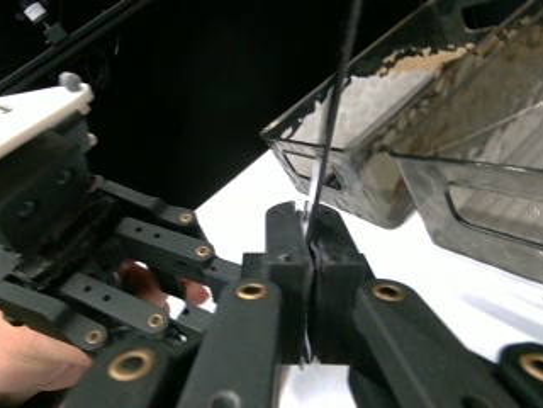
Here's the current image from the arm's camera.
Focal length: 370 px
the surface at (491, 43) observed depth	10.6 in
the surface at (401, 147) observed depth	9.2 in
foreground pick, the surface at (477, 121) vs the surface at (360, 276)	the surface at (360, 276)
